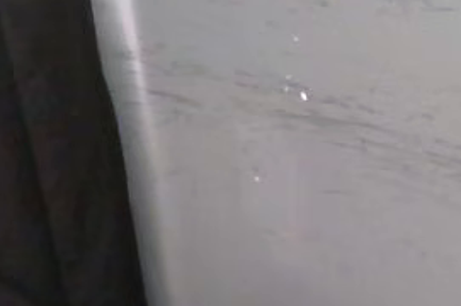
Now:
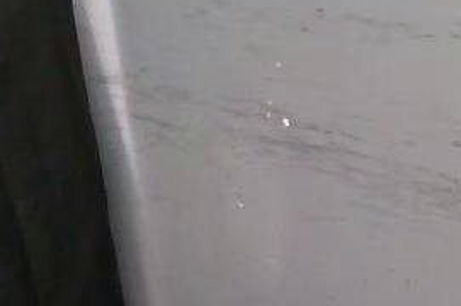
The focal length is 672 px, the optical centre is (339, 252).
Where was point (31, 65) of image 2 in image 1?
[51, 40]
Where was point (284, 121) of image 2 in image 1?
[302, 95]
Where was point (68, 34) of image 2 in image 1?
[87, 10]
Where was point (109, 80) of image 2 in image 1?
[126, 56]
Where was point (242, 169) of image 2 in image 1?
[259, 143]
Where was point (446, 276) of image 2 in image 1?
out of view
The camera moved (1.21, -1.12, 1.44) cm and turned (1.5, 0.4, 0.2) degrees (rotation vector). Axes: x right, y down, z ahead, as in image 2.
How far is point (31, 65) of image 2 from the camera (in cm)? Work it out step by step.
Same point in image 1: (51, 40)
Lens distortion: small
With the camera's turn undone = (51, 40) rotated by (-1.5, -0.4, -0.2) degrees = (47, 60)
Disparity in x = 47 − 31 = 16 px
Pixels from centre = 47 − 339 = -292 px
Depth = (focal length × move right − pixels from centre × move ahead) ÷ disparity = (672 × 1.21 − (-292) × 1.44) ÷ 16 = (813.12 − (-420.48)) ÷ 16 = 1233.6 ÷ 16 = 77.1 cm
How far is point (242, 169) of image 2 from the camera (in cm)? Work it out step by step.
Same point in image 1: (259, 143)
Lens distortion: small
With the camera's turn undone = (259, 143) rotated by (-1.5, -0.4, -0.2) degrees = (254, 161)
Disparity in x = 254 − 242 = 12 px
Pixels from centre = 254 − 339 = -85 px
Depth = (focal length × move right − pixels from centre × move ahead) ÷ disparity = (672 × 1.21 − (-85) × 1.44) ÷ 12 = (813.12 − (-122.4)) ÷ 12 = 935.52 ÷ 12 = 78.0 cm
